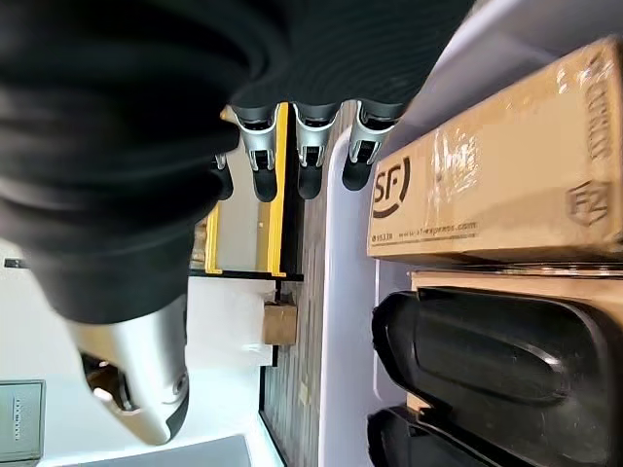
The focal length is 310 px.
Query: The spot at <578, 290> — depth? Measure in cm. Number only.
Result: 15.8
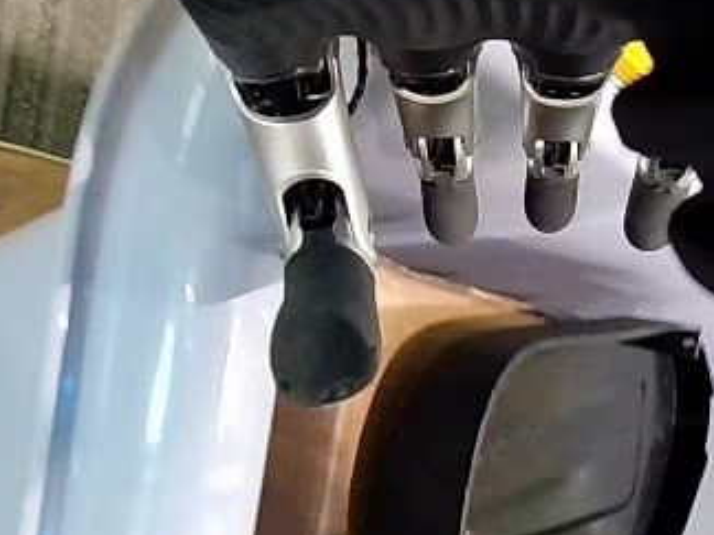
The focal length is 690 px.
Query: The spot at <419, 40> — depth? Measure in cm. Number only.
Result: 9.2
